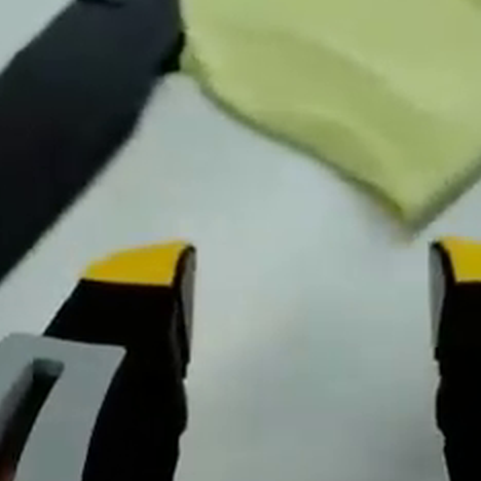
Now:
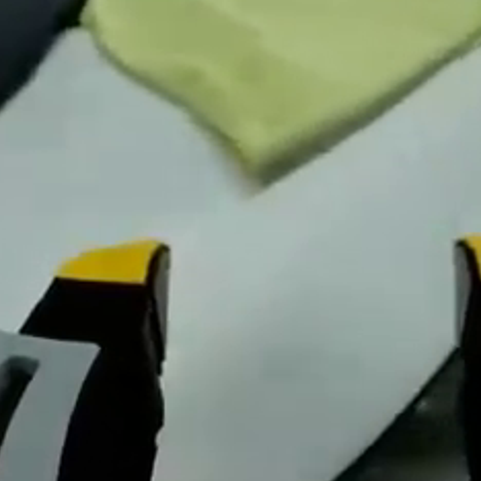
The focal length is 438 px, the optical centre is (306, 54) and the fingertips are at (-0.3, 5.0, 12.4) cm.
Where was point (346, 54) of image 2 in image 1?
[465, 94]
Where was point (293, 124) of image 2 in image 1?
[435, 171]
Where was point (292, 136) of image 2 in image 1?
[438, 184]
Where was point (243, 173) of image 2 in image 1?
[396, 224]
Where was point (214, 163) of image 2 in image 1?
[356, 213]
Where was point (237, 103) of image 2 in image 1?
[377, 152]
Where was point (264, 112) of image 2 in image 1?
[406, 160]
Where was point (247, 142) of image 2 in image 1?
[399, 194]
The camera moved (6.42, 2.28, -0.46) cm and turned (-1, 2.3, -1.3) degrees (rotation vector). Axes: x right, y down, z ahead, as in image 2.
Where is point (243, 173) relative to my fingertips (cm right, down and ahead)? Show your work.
In image 1: (396, 224)
Lens distortion: large, but it has little effect on this depth
Without the rotation = (396, 224) rotated by (1, -2.3, 1.3) degrees = (374, 216)
Disparity in x = 374 − 243 = 131 px
Pixels from centre = 374 − 306 = 68 px
Depth = (focal length × move right − pixels from centre × move ahead) ÷ disparity = (438 × 6.42 − 68 × (-0.46)) ÷ 131 = (2811.96 − (-31.28)) ÷ 131 = 2843.24 ÷ 131 = 21.7 cm
Right of the camera ≈ -3.2 cm
Down from the camera ≈ 6.1 cm
From the fingertips = (right, down, depth) − fingertips = (-3.2, 6.1, 21.7) − (-0.3, 5.0, 12.4) = (-2.9, 1.1, 9.3) cm
Between the fingers? no
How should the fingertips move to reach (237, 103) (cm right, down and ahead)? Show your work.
In image 1: (377, 152)
Lens distortion: small
Without the rotation = (377, 152) rotated by (1, -2.3, 1.3) degrees = (357, 145)
Disparity in x = 357 − 237 = 120 px
Pixels from centre = 357 − 306 = 51 px
Depth = (focal length × move right − pixels from centre × move ahead) ÷ disparity = (438 × 6.42 − 51 × (-0.46)) ÷ 120 = (2811.96 − (-23.46)) ÷ 120 = 2835.42 ÷ 120 = 23.6 cm
Right of the camera = (x − centre x) × depth ÷ focal length = (237 − 306) × 23.6 ÷ 438 = -3.7 cm
Down from the camera = (y − centre y) × depth ÷ focal length = (103 − 54) × 23.6 ÷ 438 = 2.6 cm
From the fingertips = (right, down, depth) − fingertips = (-3.7, 2.6, 23.6) − (-0.3, 5.0, 12.4) = (-3.4, -2.4, 11.2) cm
Between the fingers? no
